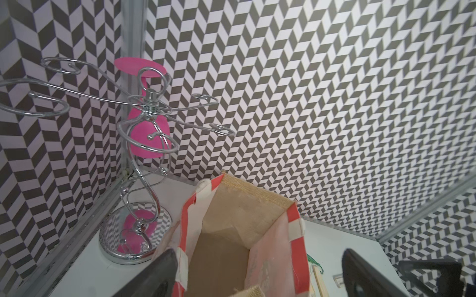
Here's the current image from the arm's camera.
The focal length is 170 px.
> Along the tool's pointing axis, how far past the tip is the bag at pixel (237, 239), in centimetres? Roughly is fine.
27 centimetres.
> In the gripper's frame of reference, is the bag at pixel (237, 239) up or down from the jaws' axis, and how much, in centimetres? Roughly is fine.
33 centimetres down.
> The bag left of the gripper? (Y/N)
Y
